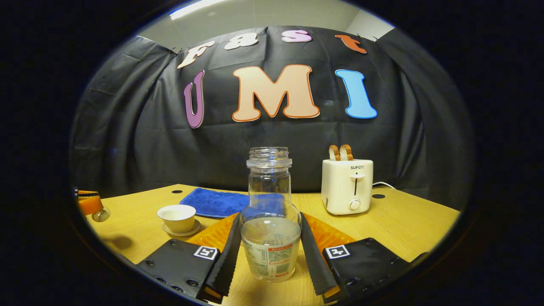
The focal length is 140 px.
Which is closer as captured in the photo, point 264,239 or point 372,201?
point 264,239

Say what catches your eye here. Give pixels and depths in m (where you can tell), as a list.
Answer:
- toaster (347, 186): 0.295 m
- teacup (177, 217)
- water bottle (270, 221)
- lid (101, 213)

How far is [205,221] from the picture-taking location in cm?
28.8

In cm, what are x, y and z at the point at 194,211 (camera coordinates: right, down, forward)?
(-16.9, 13.4, 23.4)

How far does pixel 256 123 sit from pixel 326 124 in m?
0.294

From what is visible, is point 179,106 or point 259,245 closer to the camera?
point 259,245

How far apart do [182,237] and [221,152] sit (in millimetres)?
464

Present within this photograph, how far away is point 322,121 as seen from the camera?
51.0cm

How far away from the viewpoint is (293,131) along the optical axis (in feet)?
1.748

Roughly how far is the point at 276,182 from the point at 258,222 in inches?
1.68

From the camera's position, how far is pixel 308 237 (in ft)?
0.303

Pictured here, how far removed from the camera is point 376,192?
0.440 metres

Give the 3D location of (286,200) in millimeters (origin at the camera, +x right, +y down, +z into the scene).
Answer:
(12, 44, 113)

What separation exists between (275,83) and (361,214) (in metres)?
0.636

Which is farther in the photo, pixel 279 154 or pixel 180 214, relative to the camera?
pixel 180 214

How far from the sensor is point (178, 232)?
0.180 m

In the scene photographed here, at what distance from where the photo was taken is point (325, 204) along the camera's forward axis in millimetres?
370

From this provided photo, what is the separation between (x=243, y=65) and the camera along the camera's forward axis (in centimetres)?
54.0
